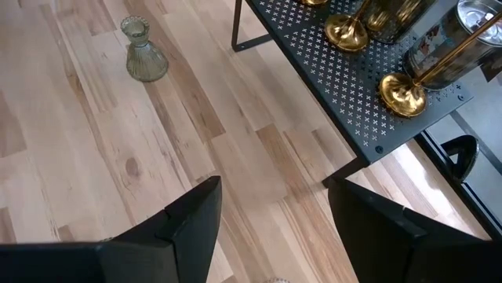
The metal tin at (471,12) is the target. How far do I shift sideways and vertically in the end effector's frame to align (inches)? 9.3 inches to the right and 3.7 inches up
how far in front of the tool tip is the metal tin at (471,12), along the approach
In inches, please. 9.0 inches
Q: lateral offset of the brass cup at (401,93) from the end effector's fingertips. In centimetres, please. 18.1 centimetres to the right
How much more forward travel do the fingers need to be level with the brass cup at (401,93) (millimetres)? 240 millimetres
